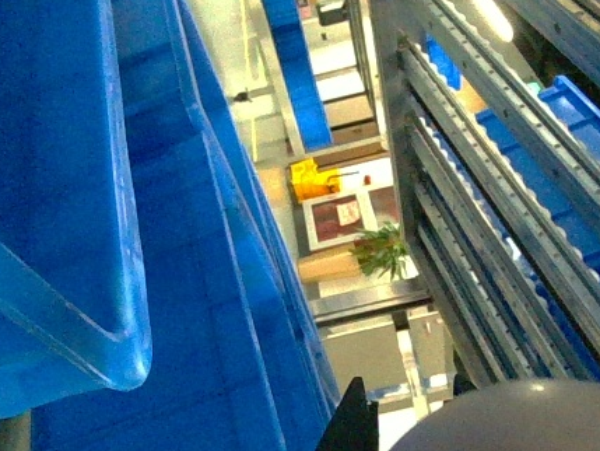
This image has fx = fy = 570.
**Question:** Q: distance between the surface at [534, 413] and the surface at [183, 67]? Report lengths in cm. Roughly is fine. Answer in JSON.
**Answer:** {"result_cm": 58}

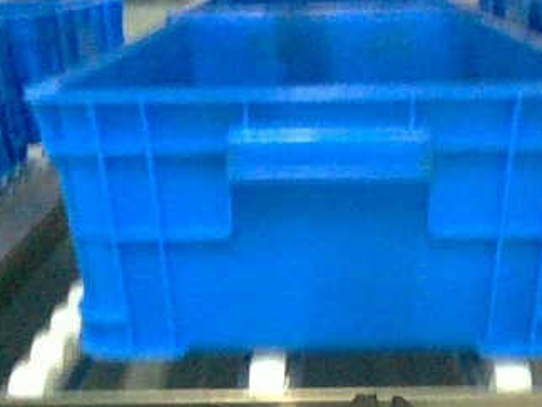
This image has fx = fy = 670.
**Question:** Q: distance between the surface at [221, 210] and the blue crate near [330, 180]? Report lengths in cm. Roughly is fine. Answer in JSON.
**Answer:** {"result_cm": 6}

